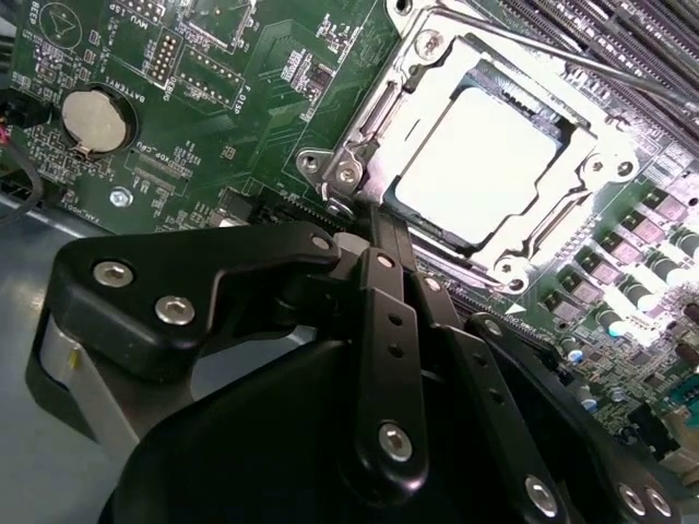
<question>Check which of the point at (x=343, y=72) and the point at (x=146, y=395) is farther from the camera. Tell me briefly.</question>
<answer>the point at (x=343, y=72)</answer>
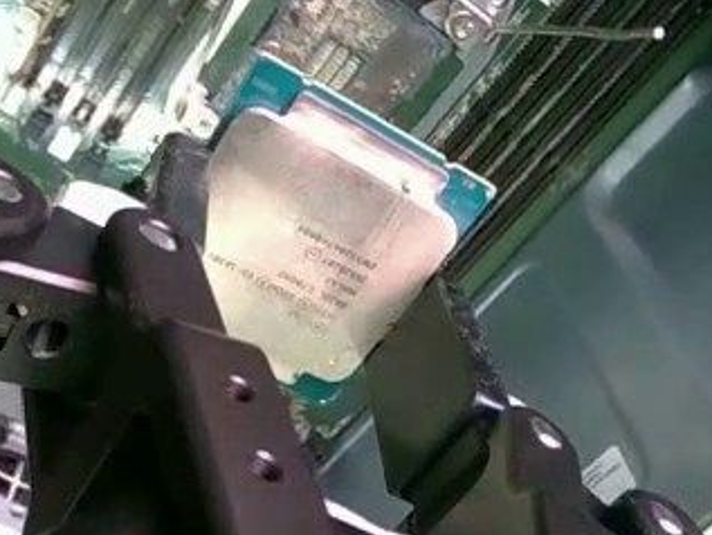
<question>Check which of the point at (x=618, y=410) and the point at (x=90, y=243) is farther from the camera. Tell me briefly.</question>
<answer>the point at (x=618, y=410)</answer>
